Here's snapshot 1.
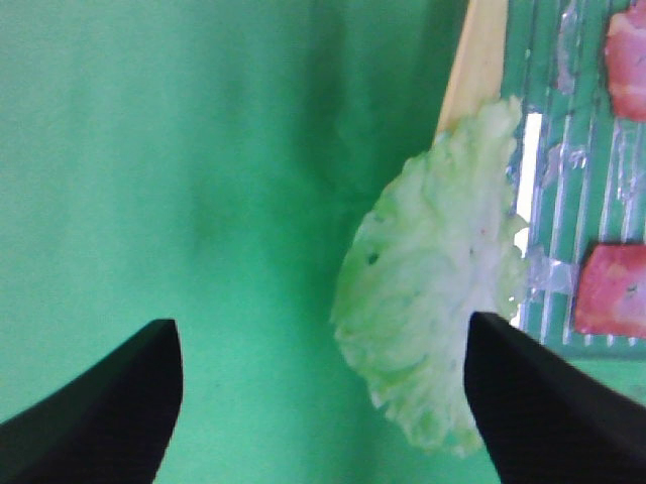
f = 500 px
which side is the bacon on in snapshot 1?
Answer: Right.
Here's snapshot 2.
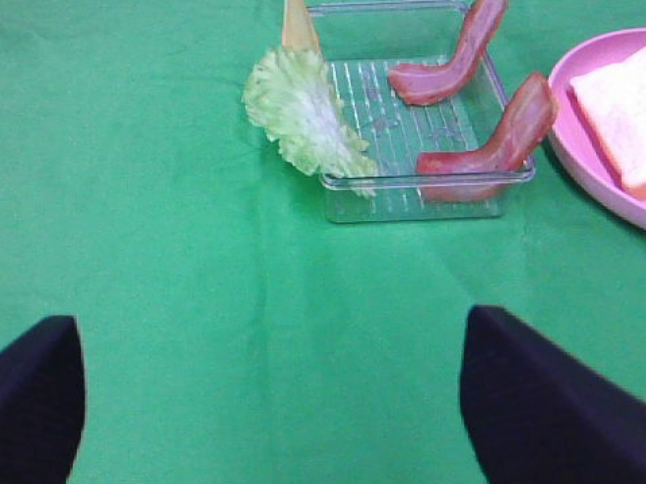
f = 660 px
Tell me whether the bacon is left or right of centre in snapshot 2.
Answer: Right.
